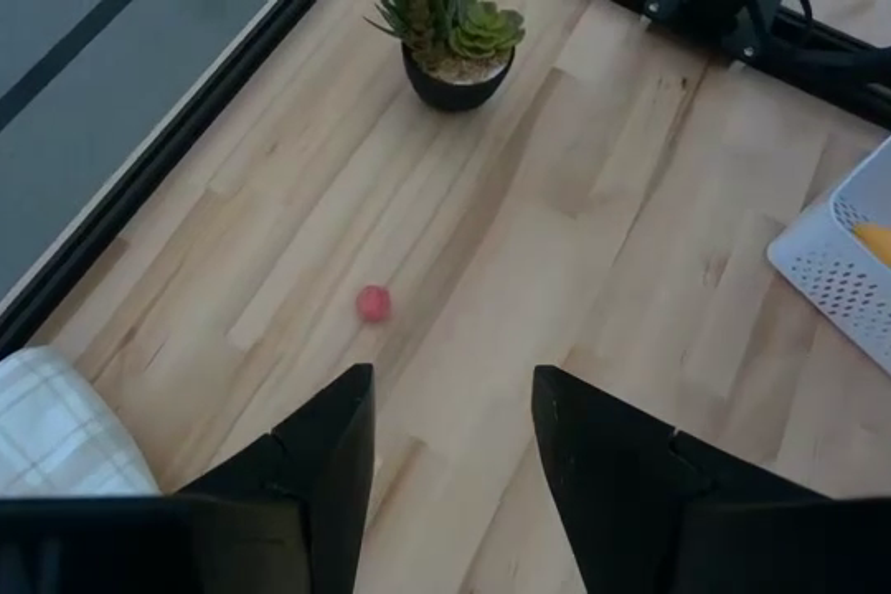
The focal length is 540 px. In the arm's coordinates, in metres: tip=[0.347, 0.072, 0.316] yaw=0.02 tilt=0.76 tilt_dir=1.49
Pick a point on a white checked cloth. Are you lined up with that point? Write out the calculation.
White checked cloth: at (30, 439)
Going straight down, the gripper lands at: (386, 495)
Gap right in the picture: about -0.235 m
Gap up in the picture: about 0.031 m
Picture right, in the arm's axes = (cos(yaw), sin(yaw)) = (cos(0.02), sin(0.02)) = (1.000, 0.020)
Picture up, in the arm's axes = (-sin(yaw), cos(yaw)) = (-0.020, 1.000)
Move = gap right * picture right + gap up * picture up = -0.235 * (1.000, 0.020) + 0.031 * (-0.020, 1.000) = (-0.236, 0.026) m
Target = tip + move = (0.347, 0.072) + (-0.236, 0.026) = (0.111, 0.098) m
Length of the move = sqrt((-0.236)^2 + 0.026^2) = 0.237 m
Lined up (within 0.02 m)? 0.237 >= 0.02, so no
